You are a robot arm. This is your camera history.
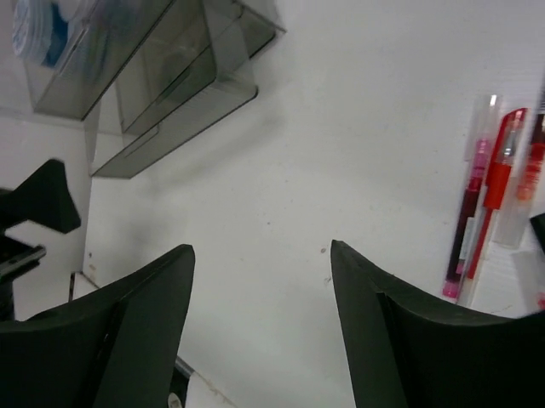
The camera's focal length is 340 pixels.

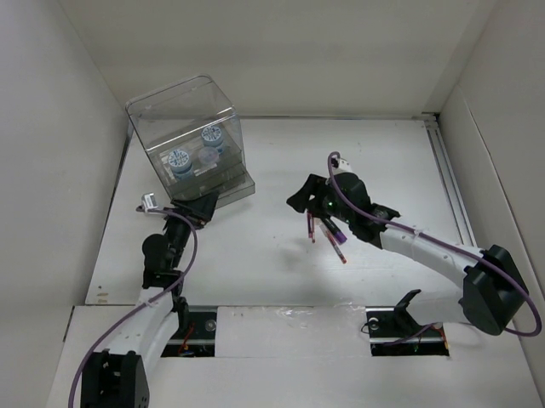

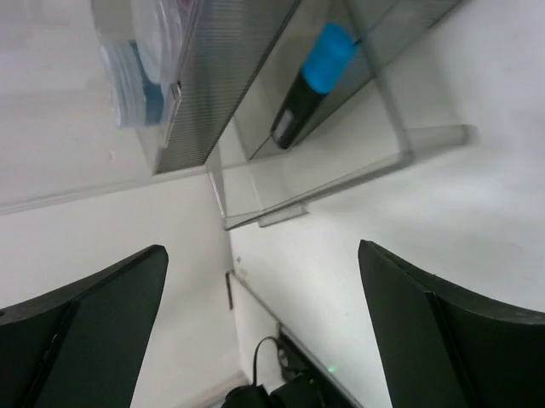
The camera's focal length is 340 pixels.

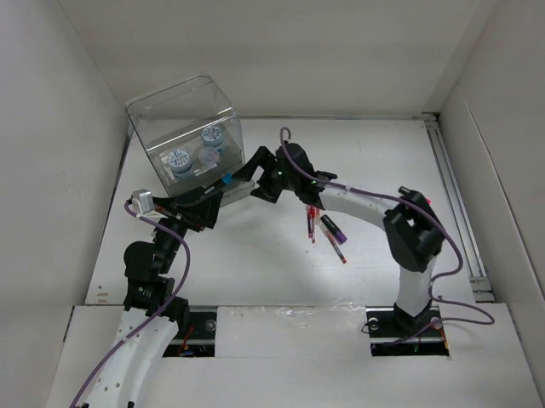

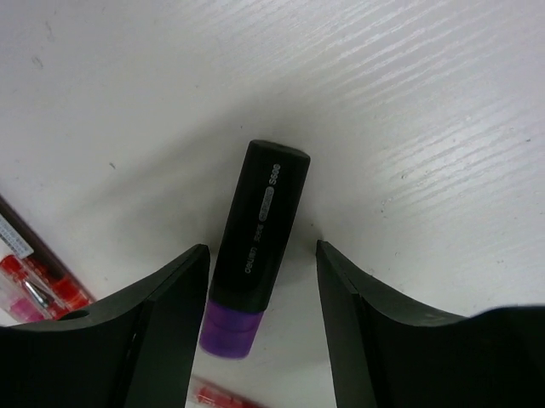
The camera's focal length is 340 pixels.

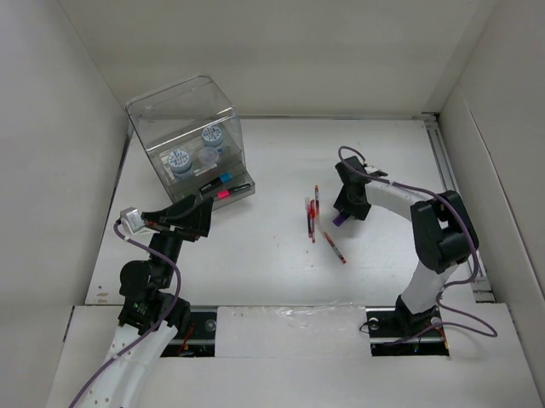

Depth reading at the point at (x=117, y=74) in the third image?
Around 22.9cm
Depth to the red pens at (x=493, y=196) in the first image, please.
Around 21.9cm
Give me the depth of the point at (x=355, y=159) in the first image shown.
Around 29.2cm
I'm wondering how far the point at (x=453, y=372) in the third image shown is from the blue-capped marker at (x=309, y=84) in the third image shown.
Around 18.1cm
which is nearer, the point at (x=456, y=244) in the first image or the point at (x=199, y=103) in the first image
The point at (x=456, y=244) in the first image
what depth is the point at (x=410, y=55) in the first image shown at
Around 26.3cm
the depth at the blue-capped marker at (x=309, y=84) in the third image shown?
Around 21.1cm
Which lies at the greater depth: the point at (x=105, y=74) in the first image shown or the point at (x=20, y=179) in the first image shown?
The point at (x=20, y=179) in the first image shown
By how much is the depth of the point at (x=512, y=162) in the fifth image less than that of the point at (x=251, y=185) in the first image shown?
23.8cm
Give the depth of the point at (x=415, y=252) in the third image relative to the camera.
Around 26.8cm
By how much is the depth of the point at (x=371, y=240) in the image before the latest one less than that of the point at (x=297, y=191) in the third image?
24.7cm
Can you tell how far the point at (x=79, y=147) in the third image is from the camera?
Around 50.6cm
